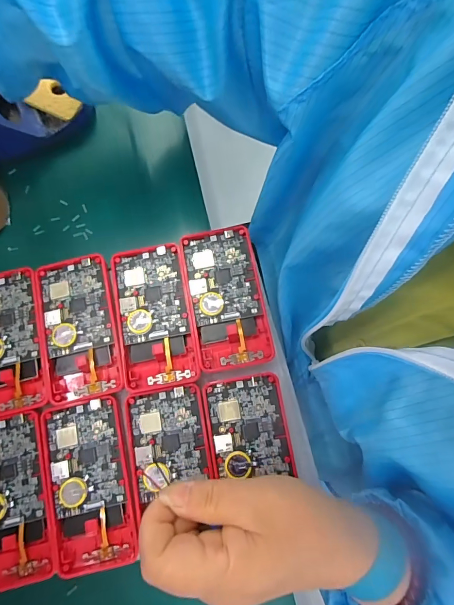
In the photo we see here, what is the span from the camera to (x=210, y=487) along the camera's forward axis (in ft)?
0.62

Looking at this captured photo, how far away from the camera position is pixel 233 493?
0.606 ft

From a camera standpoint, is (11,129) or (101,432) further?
(11,129)

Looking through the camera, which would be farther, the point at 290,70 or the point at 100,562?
the point at 100,562

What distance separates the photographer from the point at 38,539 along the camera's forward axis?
26.9cm

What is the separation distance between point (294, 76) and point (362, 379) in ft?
0.61

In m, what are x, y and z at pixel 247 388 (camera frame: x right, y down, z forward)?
(0.017, 0.070, 0.292)

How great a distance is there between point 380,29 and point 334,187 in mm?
81

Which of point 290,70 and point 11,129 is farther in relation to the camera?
point 11,129

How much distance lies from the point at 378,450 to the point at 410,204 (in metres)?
0.14

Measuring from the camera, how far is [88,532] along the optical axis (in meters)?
0.27

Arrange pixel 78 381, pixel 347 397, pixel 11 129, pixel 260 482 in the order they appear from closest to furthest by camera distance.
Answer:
pixel 260 482, pixel 347 397, pixel 78 381, pixel 11 129

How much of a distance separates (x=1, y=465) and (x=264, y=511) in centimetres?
22.4

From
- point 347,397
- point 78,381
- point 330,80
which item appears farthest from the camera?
point 78,381

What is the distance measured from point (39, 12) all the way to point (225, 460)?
0.32 m

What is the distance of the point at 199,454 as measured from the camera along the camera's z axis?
0.915 ft

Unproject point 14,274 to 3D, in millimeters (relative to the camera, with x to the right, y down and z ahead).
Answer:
(-190, -24, 321)

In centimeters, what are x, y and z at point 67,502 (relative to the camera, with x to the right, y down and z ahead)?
(-12.1, 15.3, 26.7)

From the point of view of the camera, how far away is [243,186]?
84.2 cm

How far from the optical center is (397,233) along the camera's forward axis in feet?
0.60

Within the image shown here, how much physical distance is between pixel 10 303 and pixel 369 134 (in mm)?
303

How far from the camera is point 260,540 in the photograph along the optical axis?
171 mm

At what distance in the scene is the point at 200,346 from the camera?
30.0cm
